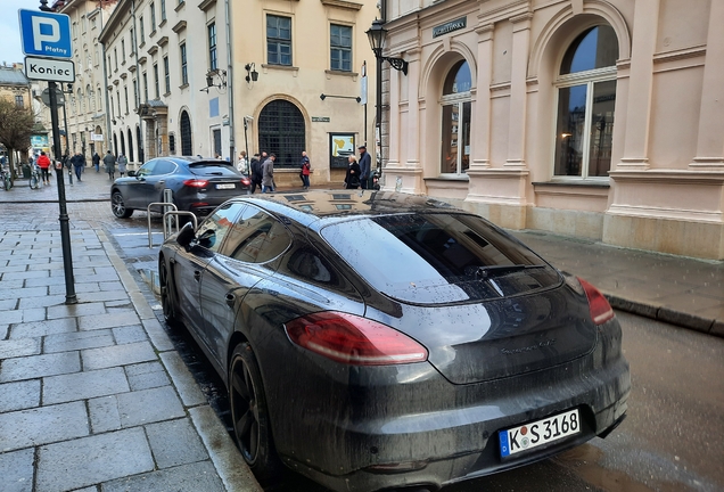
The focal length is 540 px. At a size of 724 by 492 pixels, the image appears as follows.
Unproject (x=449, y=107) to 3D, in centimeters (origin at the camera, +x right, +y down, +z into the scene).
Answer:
(220, -350, 1366)

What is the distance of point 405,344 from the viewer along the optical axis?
2.23 m

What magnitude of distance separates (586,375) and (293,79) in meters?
26.1

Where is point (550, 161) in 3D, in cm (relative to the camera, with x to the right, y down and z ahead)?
(383, -172, 1098)

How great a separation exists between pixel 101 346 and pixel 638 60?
28.5ft

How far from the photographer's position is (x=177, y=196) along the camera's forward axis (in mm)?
12555

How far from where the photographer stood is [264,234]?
3.40 metres

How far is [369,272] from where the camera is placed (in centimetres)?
262

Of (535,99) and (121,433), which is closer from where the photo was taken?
(121,433)

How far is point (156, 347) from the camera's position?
14.7 ft

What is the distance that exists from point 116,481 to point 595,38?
10.6 m

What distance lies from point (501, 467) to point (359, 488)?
608 millimetres

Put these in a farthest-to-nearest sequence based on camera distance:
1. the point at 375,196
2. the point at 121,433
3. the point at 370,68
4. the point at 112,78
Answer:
the point at 112,78 > the point at 370,68 > the point at 375,196 > the point at 121,433

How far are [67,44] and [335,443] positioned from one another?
5.35 meters

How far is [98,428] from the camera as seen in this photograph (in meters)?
3.16

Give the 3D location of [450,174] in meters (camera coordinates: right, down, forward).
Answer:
(2.24, -1.81, 13.73)

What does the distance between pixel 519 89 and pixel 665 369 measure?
7.84 metres

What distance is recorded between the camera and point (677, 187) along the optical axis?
27.0ft

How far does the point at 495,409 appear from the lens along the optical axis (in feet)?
7.47

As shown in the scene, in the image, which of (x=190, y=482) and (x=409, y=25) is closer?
(x=190, y=482)

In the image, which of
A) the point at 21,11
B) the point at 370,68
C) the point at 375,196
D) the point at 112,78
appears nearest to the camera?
the point at 375,196

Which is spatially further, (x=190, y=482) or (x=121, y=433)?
(x=121, y=433)

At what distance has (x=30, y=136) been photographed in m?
33.2
